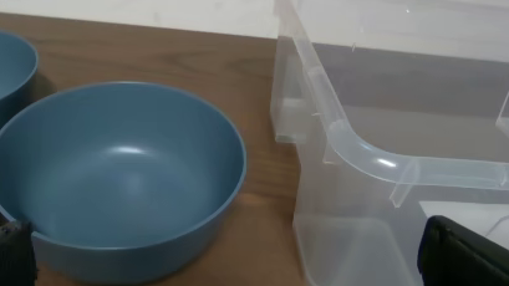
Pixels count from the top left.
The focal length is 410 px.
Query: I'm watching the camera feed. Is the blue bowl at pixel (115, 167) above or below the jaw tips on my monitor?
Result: above
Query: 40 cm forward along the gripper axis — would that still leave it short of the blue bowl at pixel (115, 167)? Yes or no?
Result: no
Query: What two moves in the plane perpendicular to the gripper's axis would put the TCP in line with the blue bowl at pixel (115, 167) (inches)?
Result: left by 3.5 / down by 5.2
